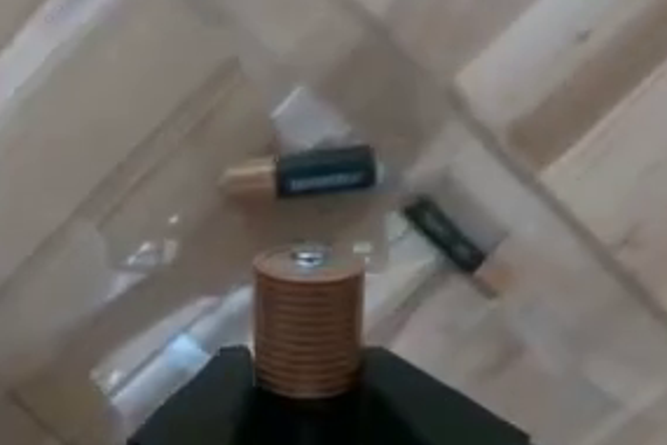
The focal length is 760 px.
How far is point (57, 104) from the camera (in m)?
0.257
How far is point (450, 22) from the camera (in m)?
0.253
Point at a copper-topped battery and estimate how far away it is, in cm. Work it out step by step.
Location: (307, 352)
Edge pixels: (308, 247), (308, 399)
Size in pixels = 399 − 247 = 152 px
Actual size ≈ 1.8 cm
Distance = focal length × actual size / size in pixels = 760 × 1.8 / 152 = 9.0 cm
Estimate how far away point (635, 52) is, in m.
0.254
